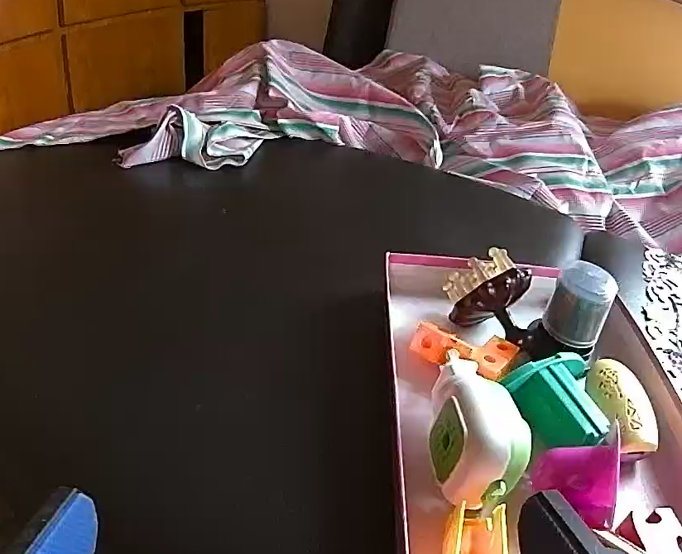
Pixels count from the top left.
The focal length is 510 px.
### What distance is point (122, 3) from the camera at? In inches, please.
37.4 inches.

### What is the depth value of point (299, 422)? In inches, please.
It's 11.1 inches away.

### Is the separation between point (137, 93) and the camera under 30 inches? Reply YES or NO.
NO

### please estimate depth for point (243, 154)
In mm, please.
Looks like 599 millimeters.

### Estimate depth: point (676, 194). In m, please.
Roughly 0.677 meters from the viewpoint.

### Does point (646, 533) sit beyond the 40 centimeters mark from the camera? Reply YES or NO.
NO

